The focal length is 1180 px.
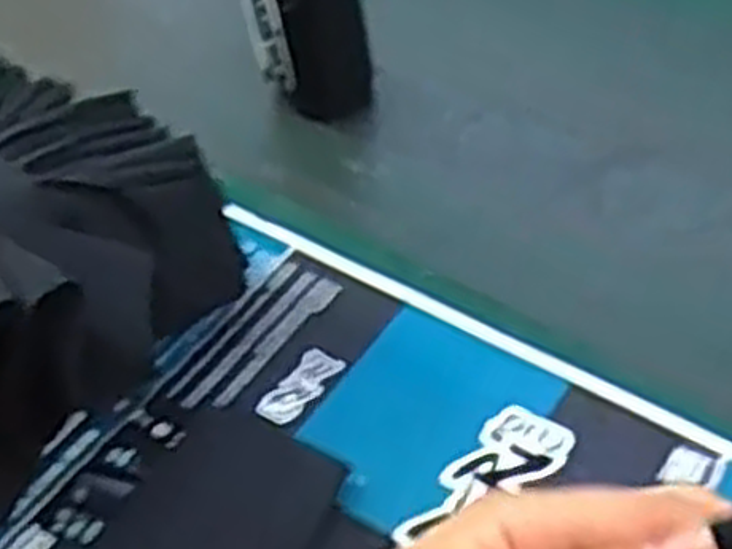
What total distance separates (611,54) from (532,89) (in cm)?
5.6

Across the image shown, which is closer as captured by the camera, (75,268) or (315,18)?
(75,268)

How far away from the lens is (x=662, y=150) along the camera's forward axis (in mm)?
656

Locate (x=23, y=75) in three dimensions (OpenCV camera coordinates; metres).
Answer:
(-0.168, -0.097, 0.580)

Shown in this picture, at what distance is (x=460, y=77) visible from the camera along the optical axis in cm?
69.5

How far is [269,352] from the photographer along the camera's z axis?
0.574 m

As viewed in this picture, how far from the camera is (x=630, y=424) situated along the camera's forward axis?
1.743 feet

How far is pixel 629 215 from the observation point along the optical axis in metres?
0.633

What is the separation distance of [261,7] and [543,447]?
0.282m

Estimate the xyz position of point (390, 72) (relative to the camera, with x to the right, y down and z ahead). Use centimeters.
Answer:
(1.5, -11.9, 69.9)

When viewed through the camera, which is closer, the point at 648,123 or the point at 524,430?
the point at 524,430

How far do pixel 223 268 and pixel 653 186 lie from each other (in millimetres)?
250

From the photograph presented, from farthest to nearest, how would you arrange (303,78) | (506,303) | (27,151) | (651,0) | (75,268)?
(651,0), (303,78), (506,303), (27,151), (75,268)

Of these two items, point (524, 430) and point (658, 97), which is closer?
point (524, 430)

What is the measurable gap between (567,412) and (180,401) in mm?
181

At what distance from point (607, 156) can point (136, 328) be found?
0.295m

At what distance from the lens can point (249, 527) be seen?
491 mm

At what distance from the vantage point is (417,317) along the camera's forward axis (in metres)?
0.581

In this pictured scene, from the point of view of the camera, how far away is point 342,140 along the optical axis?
674mm

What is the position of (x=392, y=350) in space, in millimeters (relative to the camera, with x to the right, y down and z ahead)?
(13, 37, 569)

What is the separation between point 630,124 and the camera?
66.8 centimetres

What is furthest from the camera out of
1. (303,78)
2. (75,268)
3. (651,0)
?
(651,0)

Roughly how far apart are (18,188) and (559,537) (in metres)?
0.304
